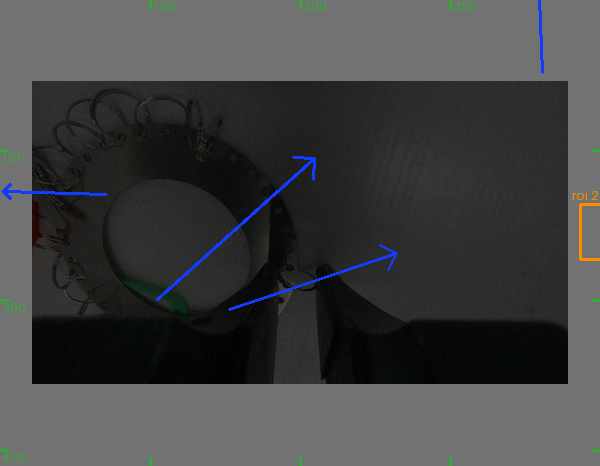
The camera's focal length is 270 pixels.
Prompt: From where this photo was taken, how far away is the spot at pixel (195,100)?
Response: 12.7 centimetres

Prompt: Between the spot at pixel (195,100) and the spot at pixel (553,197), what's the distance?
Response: 17.4 centimetres

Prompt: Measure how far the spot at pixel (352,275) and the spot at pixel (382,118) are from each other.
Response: 8.3 centimetres

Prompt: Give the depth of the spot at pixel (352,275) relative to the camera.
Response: 15.4 centimetres

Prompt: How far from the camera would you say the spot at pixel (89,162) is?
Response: 14.5 centimetres

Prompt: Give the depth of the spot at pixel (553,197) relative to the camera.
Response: 12.7 centimetres

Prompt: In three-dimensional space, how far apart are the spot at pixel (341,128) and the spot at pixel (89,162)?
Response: 13.4 centimetres

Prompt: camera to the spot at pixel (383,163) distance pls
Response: 12.9 centimetres

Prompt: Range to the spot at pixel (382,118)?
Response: 12.2 centimetres

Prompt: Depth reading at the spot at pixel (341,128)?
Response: 12.5 centimetres

